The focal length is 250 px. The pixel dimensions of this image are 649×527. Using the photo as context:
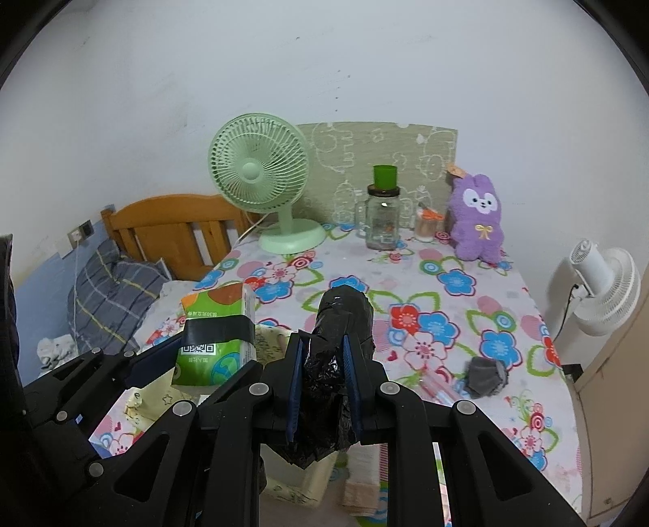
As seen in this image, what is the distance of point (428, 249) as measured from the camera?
55.1cm

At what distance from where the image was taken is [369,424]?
0.217 feet

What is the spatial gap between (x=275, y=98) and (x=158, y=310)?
25.51 inches

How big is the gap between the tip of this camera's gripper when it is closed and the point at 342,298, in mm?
29

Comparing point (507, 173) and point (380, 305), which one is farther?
point (507, 173)

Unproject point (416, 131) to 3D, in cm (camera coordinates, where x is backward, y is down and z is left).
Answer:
(-50.5, -35.9, -23.1)

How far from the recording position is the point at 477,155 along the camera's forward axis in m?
0.49

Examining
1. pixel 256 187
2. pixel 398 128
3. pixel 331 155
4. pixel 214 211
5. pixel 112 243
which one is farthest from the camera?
pixel 112 243

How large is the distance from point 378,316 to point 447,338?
0.383 feet

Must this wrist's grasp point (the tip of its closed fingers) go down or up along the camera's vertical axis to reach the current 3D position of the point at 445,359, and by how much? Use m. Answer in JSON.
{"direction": "down", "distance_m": 0.078}

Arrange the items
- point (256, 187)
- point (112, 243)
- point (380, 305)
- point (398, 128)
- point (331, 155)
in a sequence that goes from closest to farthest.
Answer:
point (380, 305)
point (256, 187)
point (398, 128)
point (331, 155)
point (112, 243)

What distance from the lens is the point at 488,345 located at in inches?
12.31

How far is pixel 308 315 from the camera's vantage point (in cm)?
40.8

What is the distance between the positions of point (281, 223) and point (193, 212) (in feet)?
1.28

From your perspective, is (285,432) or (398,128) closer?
(285,432)

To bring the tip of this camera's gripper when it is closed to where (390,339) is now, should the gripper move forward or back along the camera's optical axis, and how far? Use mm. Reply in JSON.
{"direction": "forward", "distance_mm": 222}

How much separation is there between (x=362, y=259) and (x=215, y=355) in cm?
43.9

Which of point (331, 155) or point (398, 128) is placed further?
point (331, 155)

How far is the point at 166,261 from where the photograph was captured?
37.25 inches

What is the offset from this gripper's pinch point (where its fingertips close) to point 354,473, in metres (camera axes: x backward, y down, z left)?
(-0.068, 0.163, -0.032)

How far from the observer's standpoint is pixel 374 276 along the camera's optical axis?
0.48 m

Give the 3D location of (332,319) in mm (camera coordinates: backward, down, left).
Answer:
(-129, 22, -5)

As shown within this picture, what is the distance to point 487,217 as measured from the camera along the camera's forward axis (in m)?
0.46

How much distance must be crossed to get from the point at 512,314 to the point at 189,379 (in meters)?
0.48

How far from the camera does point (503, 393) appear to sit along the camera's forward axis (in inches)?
9.54

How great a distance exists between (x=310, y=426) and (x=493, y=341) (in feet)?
1.14

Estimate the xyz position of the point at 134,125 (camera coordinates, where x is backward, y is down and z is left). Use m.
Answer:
(-0.634, -0.600, 0.743)
